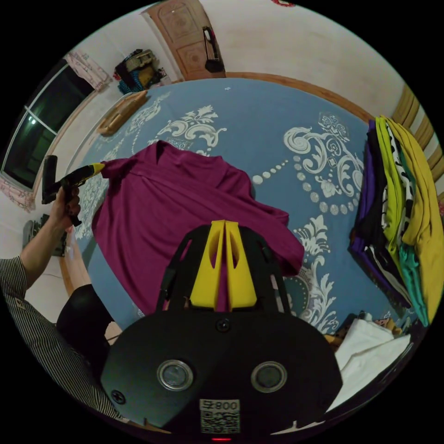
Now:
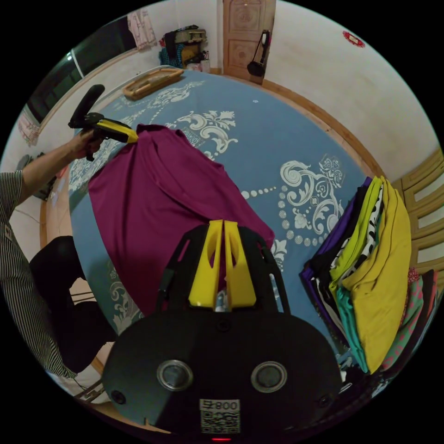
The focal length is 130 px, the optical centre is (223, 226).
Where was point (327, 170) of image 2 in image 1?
[329, 127]
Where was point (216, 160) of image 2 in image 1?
[212, 154]
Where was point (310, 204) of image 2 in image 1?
[329, 167]
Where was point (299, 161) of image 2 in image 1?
[299, 127]
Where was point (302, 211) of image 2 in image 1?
[325, 176]
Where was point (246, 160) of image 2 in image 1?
[244, 144]
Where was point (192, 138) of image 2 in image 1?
[178, 144]
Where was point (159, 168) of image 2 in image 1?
[154, 185]
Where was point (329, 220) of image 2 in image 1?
[355, 178]
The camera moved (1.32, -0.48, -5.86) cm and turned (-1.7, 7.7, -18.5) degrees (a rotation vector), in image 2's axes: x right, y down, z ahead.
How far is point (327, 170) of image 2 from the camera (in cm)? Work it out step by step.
Match in image 1: (329, 127)
Lens distortion: too large to triangulate
Depth by eye ≈ 36.9 cm
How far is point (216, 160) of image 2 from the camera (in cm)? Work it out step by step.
Match in image 1: (212, 154)
Lens distortion: too large to triangulate
Depth by eye ≈ 37.7 cm
